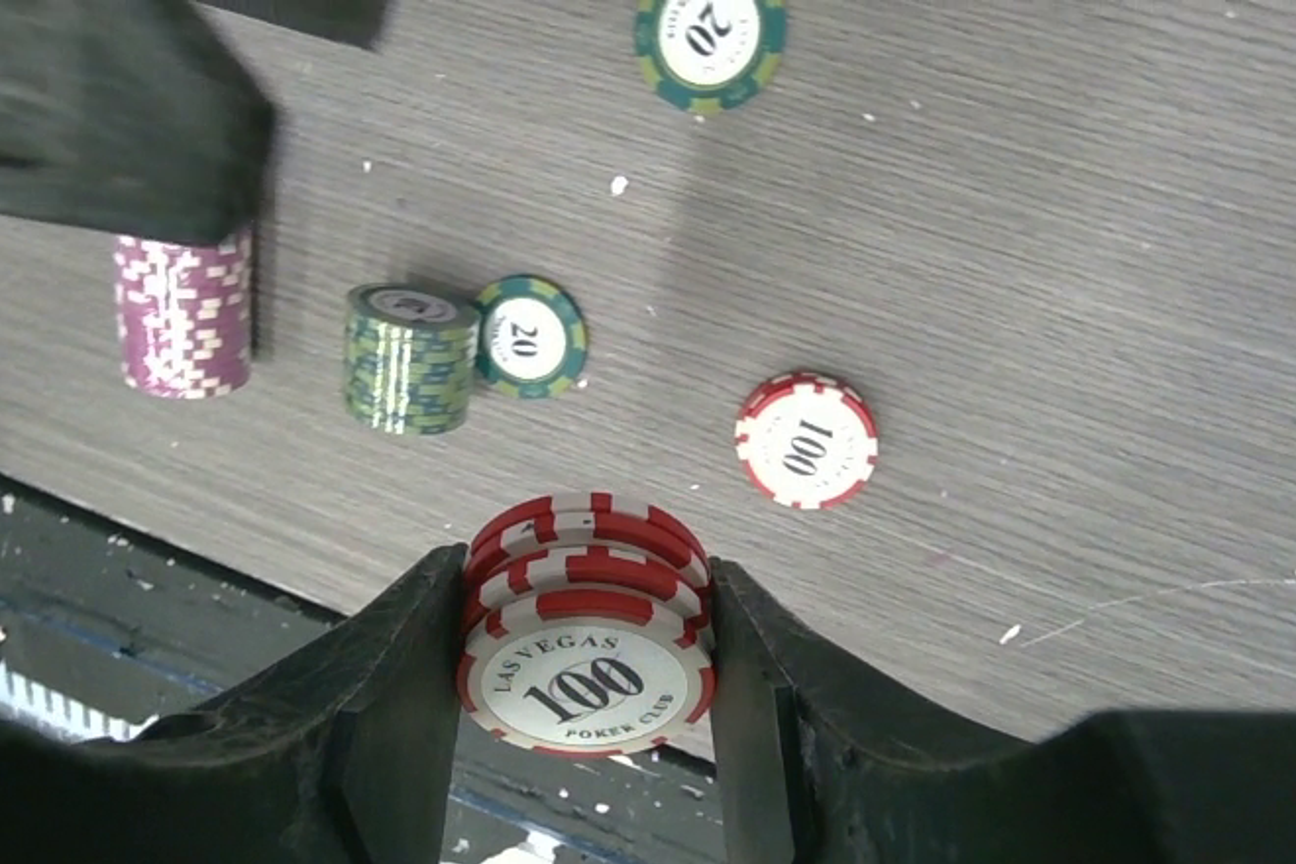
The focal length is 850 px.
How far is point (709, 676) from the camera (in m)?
0.13
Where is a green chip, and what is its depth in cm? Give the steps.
Position in the image: (709, 44)
Edge pixels: (639, 57), (780, 57)
Apparent span = 780 - 639 = 141 px
True span: about 3.8 cm
Distance from the camera = focal length * true span / apparent span = 850 * 3.8 / 141 = 22.9 cm
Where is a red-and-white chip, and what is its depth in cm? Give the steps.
Position in the image: (576, 568)
Edge pixels: (474, 587), (694, 589)
Apparent span = sqrt((694 - 474)^2 + (589 - 587)^2) = 220 px
True span: about 3.1 cm
Distance from the camera = focal length * true span / apparent span = 850 * 3.1 / 220 = 12.0 cm
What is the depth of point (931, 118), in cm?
21.9
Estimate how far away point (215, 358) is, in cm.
27.1
